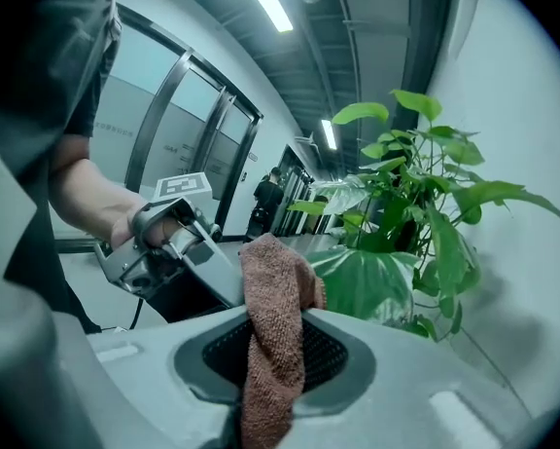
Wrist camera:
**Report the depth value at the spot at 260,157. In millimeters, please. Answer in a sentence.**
The spot at 260,157 sits 2857 millimeters from the camera.

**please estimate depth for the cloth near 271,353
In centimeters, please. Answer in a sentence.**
From where the picture was taken, the cloth near 271,353 is about 6.5 centimeters away.

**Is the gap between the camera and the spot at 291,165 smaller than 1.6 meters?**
No.

